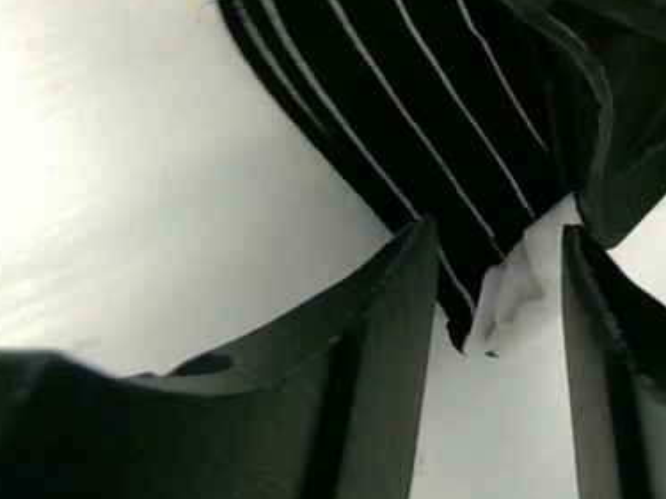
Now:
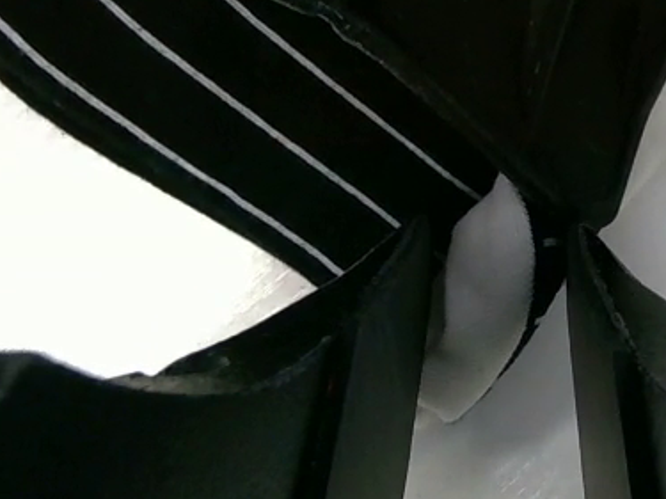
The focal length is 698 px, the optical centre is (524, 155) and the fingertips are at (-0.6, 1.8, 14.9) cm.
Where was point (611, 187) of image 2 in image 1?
[630, 227]
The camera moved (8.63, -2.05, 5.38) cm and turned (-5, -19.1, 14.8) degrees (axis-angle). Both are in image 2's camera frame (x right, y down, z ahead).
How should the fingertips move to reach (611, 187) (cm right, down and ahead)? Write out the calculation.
In image 1: (630, 227)
Lens distortion: small
With the camera's turn undone = (630, 227) rotated by (5, 19.1, -14.8) degrees = (897, 106)
Disparity in x = 897 − 611 = 286 px
Pixels from centre = 897 − 524 = 373 px
Depth = (focal length × move right − pixels from centre × move ahead) ÷ disparity = (698 × 8.63 − 373 × 5.38) ÷ 286 = (6023.74 − 2006.74) ÷ 286 = 4017 ÷ 286 = 14.0 cm
Right of the camera = (x − centre x) × depth ÷ focal length = (611 − 524) × 14.0 ÷ 698 = 1.7 cm
Down from the camera = (y − centre y) × depth ÷ focal length = (187 − 155) × 14.0 ÷ 698 = 0.6 cm
From the fingertips = (right, down, depth) − fingertips = (1.7, 0.6, 14.0) − (-0.6, 1.8, 14.9) = (2.3, -1.2, -0.9) cm
Between the fingers? maybe
